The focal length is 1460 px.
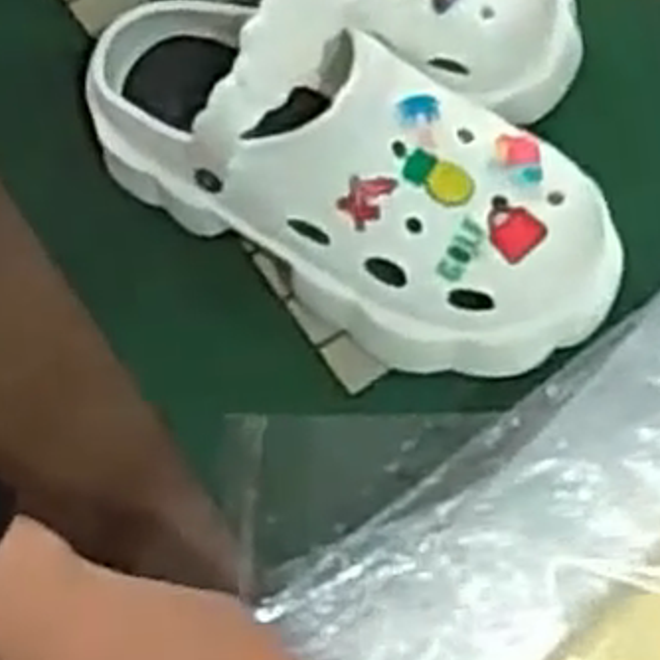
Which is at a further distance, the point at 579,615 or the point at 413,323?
the point at 413,323

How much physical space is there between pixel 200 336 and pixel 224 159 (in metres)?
0.119

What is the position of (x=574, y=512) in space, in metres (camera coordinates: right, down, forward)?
(0.106, 0.080, 0.644)

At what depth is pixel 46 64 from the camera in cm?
76.6

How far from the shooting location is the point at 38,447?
72.8 centimetres

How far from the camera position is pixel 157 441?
0.742 metres

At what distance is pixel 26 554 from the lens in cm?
49.2

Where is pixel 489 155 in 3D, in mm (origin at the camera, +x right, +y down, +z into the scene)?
(73, -81, 674)

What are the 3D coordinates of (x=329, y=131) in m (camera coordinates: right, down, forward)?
(0.000, -0.091, 0.666)

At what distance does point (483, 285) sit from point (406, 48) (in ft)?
0.412

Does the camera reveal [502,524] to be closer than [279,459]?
Yes

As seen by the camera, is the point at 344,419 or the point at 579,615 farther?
the point at 344,419

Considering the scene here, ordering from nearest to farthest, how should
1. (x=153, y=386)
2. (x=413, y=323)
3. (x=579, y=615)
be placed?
(x=579, y=615) < (x=413, y=323) < (x=153, y=386)

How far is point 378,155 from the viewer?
66.5 centimetres

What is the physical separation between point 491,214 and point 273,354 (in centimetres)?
14.1

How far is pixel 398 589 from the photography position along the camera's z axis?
0.638 metres

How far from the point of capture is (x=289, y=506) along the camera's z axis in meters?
0.694

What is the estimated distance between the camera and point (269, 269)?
735 mm

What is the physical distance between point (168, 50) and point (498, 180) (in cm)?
18.0

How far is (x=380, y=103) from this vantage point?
67.1cm

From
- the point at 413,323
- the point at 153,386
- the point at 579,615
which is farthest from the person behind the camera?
the point at 153,386

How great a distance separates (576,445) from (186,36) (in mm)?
276

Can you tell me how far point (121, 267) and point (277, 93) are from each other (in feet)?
0.485
